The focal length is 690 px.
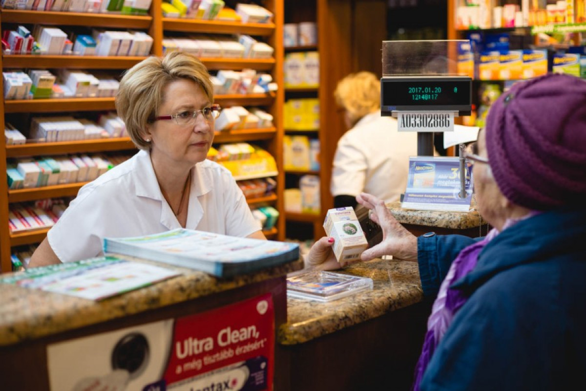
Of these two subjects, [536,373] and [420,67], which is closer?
[536,373]

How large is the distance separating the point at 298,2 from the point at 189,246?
6.03 m

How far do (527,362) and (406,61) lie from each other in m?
1.66

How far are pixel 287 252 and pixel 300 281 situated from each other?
518mm

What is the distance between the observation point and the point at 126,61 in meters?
4.71

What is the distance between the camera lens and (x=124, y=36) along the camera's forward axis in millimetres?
4656

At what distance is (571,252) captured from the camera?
1322 millimetres

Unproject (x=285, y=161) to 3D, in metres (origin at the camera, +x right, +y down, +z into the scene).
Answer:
(-0.07, -0.36, 7.09)

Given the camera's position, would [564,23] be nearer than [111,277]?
No

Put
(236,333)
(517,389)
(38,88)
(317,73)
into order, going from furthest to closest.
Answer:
(317,73)
(38,88)
(236,333)
(517,389)

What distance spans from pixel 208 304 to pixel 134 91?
1.40m

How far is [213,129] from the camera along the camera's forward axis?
2693 mm

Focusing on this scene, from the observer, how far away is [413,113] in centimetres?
264

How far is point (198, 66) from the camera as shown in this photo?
266cm

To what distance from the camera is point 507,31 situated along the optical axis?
17.4ft

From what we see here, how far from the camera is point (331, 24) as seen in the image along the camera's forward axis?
21.9ft

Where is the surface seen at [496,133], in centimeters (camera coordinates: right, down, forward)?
(40, -12, 134)

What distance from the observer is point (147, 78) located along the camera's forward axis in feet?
8.54

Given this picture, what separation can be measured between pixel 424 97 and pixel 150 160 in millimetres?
1078

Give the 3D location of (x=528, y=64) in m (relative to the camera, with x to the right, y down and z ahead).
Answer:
(1.76, -0.98, 5.14)

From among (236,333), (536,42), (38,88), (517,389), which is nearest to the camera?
(517,389)

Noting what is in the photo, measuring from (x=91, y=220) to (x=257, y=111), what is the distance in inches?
137

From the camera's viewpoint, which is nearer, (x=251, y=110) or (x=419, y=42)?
(x=419, y=42)
